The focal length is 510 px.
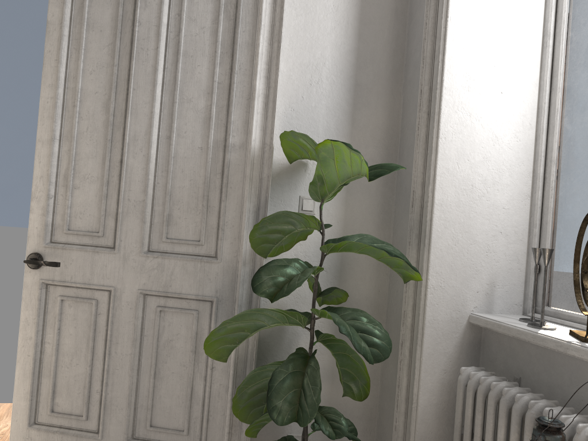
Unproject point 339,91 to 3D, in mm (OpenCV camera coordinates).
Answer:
(208, -618, 2352)

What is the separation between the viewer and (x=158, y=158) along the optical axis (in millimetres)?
2343

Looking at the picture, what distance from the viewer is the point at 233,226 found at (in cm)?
226

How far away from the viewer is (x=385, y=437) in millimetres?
2314

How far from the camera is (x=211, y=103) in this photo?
2.31 meters

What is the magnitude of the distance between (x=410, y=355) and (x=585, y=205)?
90 centimetres

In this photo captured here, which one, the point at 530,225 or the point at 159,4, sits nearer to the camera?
the point at 530,225

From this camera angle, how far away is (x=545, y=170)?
7.06ft

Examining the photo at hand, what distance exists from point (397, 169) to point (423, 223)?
59cm

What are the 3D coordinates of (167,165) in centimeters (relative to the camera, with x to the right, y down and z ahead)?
(-58, -27, 233)

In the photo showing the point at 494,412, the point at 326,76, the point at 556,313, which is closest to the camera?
the point at 494,412

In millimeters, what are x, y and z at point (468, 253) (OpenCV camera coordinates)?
(721, 118, 2107)

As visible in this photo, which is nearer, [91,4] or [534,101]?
[534,101]

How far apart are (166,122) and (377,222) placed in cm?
109

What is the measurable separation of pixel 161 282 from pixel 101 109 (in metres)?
0.86

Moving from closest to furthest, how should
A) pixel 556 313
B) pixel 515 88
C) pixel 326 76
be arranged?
pixel 556 313
pixel 515 88
pixel 326 76

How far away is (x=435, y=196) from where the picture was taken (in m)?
2.07

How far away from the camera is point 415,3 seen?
238 cm

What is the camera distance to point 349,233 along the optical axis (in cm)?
237

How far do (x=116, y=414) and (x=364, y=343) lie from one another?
4.23ft

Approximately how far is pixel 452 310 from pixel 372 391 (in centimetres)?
60

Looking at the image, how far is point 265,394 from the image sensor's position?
6.86 feet

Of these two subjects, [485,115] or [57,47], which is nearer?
[485,115]
